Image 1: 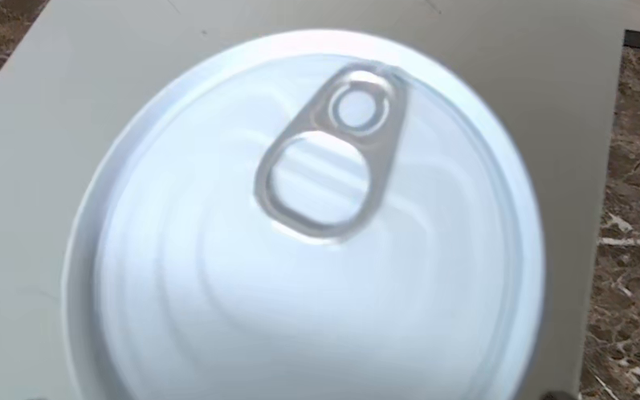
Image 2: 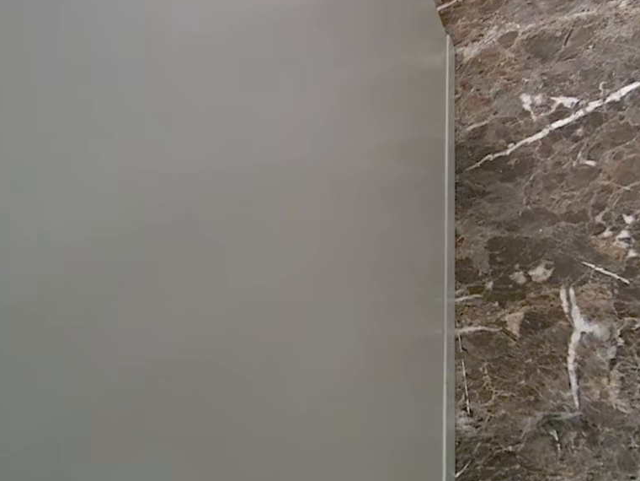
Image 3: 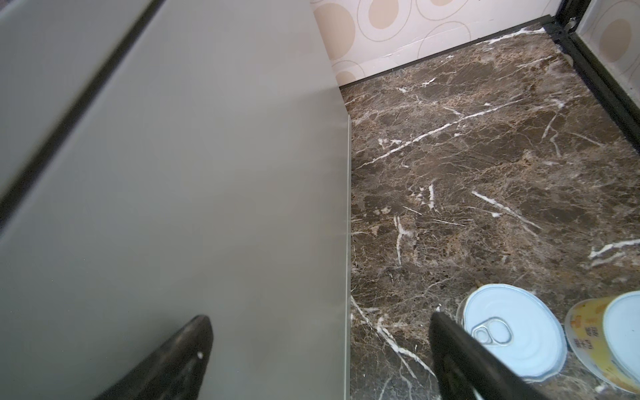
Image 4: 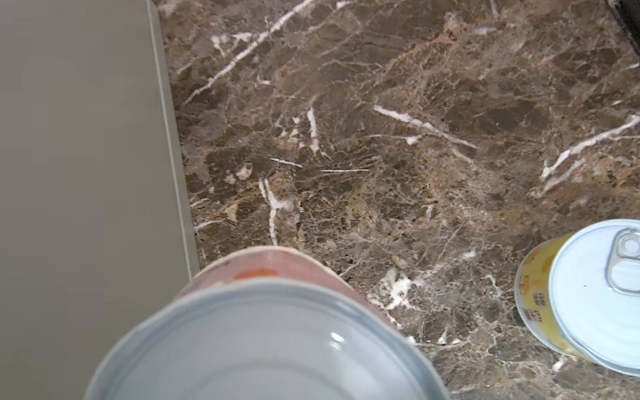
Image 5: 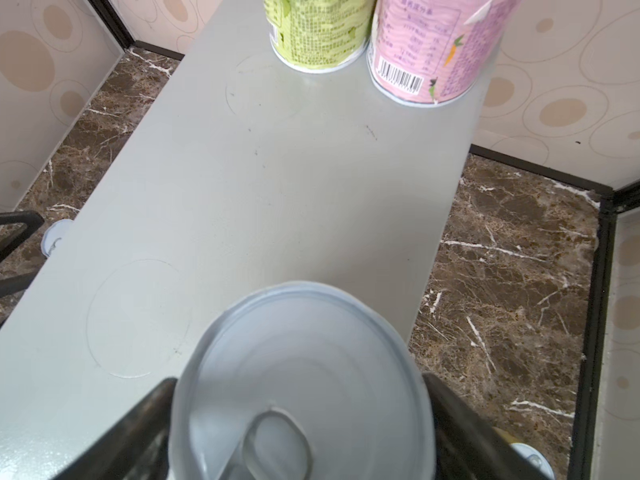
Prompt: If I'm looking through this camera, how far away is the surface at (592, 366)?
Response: 492 mm

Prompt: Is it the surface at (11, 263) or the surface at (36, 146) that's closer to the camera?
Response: The surface at (11, 263)

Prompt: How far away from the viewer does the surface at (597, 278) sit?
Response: 526 mm

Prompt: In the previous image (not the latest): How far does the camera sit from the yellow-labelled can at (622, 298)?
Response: 226 mm

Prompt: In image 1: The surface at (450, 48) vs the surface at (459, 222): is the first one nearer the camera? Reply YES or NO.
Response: NO

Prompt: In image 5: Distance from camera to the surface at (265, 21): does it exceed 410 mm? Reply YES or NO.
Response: NO

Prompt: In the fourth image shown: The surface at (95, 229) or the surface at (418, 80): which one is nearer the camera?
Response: The surface at (95, 229)

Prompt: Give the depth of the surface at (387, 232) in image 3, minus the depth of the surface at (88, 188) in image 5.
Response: -197 mm

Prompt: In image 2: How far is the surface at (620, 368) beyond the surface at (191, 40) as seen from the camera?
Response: 164 mm

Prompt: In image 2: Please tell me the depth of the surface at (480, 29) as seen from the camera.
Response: 474 mm

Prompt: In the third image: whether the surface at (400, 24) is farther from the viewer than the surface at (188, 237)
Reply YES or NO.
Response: YES

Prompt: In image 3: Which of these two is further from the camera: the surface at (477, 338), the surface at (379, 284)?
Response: The surface at (379, 284)

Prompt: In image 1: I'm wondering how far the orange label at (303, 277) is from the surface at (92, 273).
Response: 62 mm

